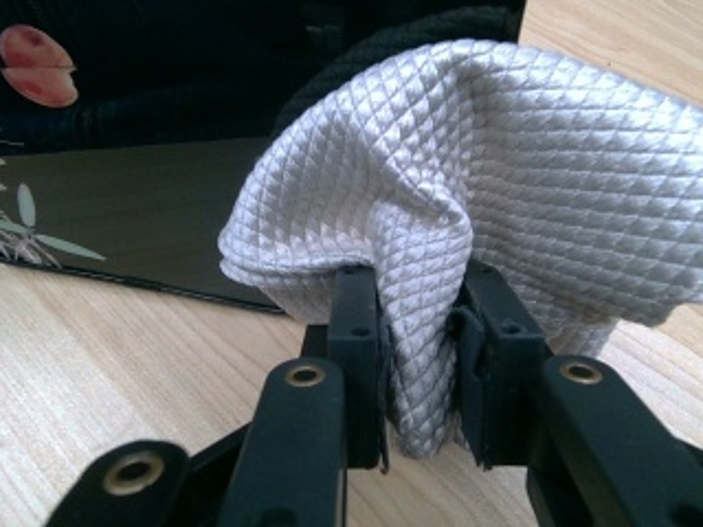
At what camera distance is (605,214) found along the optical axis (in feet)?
0.254

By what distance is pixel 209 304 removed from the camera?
0.524ft

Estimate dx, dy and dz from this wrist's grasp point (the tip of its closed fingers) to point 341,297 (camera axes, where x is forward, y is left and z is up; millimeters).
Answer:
(-26, 16, 0)

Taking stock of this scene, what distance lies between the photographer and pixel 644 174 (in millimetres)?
72

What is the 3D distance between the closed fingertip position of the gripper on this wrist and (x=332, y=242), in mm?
26

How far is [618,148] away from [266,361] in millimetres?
114

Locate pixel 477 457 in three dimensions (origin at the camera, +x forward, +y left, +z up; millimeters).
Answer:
(78, -21, -32)

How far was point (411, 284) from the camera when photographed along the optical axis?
8.7cm

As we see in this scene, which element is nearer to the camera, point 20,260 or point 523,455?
point 523,455

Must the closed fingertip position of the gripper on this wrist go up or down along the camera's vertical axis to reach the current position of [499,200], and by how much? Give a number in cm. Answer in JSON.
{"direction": "up", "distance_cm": 1.8}

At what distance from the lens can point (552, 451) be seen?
0.220 ft

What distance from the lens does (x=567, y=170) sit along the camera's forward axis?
0.255 feet

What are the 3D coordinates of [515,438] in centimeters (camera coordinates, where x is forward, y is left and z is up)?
(7.6, -2.6, -2.8)

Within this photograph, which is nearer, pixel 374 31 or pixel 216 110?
pixel 374 31

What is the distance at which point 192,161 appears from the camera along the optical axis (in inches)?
4.32

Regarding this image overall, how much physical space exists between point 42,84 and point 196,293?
0.243ft

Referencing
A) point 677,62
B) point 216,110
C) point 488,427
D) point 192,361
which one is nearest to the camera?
point 488,427

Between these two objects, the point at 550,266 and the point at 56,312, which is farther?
the point at 56,312

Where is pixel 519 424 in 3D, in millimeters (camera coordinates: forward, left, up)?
(75, -27, -26)

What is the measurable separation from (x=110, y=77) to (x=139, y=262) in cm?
6.5

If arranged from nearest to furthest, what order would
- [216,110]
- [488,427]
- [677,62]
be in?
[488,427], [216,110], [677,62]

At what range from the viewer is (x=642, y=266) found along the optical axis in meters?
0.076

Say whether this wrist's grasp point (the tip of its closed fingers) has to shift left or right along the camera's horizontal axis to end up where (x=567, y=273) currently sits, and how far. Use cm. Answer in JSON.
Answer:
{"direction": "right", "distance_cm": 2.6}

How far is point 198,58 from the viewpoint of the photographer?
99 millimetres

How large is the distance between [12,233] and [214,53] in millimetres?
101

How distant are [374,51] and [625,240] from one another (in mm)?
52

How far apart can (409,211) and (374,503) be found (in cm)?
8.8
